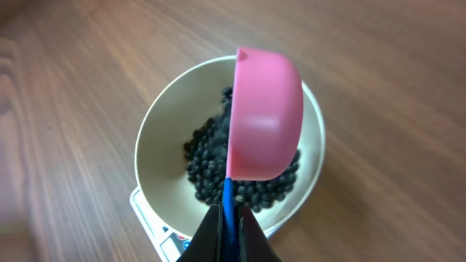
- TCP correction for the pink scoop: Right 0.6 in / up 1.3 in.
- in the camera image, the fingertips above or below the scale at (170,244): Above.
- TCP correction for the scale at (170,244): Left 2.7 in / down 6.1 in.
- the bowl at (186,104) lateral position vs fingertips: Left 1.9 in.
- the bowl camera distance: 10.2 in.
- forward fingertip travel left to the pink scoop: 0.7 in.
